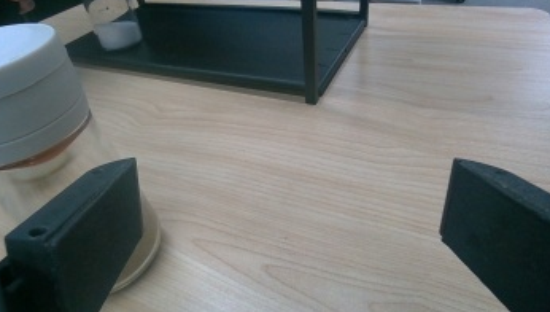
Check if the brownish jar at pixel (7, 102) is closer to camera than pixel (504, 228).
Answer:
No
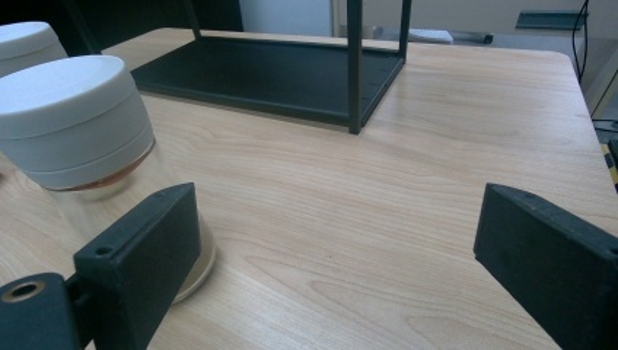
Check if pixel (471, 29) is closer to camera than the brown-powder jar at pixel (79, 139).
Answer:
No
